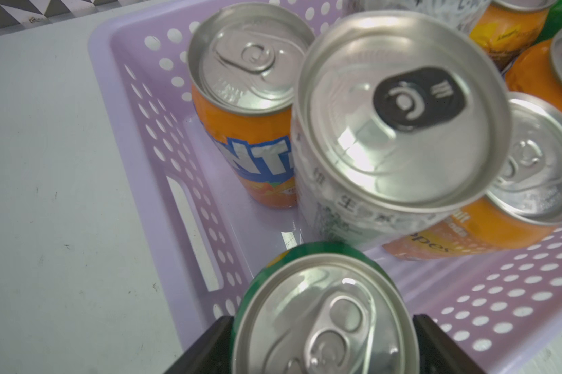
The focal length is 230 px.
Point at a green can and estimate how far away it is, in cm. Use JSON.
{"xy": [322, 319], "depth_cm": 7.3}
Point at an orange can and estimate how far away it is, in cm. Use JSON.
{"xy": [249, 72], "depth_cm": 9.2}
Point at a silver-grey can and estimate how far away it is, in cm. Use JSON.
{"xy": [400, 115], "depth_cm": 5.9}
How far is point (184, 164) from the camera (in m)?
0.16
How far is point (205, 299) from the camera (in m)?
0.10
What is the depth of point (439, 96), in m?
0.06
